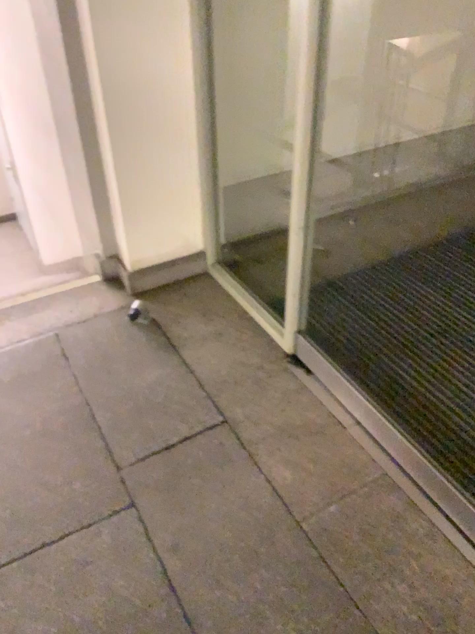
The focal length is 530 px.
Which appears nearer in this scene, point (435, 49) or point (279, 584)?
point (279, 584)

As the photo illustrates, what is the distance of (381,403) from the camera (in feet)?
5.76

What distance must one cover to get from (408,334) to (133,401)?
1.06m

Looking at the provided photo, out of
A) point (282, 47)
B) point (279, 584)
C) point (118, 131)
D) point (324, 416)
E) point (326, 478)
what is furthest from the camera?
point (282, 47)

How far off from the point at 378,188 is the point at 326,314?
3.37 ft

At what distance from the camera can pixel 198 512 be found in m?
1.43

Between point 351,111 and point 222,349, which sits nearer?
point 222,349

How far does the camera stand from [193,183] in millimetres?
2100

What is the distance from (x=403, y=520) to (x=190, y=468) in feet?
1.98

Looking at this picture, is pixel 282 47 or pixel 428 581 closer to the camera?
pixel 428 581

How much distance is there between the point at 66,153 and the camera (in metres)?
2.48

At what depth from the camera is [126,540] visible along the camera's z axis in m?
1.37

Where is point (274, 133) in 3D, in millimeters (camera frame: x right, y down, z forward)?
(166, -766, 2305)

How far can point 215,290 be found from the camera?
90.8 inches

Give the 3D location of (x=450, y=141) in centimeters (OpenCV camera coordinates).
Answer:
(116, -92, 289)

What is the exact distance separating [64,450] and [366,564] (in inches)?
36.1

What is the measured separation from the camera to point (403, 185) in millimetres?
2908

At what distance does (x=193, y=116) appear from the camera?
1.96 metres

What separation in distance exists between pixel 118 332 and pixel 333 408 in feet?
2.94

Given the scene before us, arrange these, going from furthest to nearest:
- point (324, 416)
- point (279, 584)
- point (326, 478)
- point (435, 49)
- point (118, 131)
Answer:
point (435, 49), point (118, 131), point (324, 416), point (326, 478), point (279, 584)

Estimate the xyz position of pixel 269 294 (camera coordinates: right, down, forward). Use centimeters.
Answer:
(14, -6, 219)

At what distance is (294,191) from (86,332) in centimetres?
104

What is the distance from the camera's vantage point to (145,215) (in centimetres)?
211
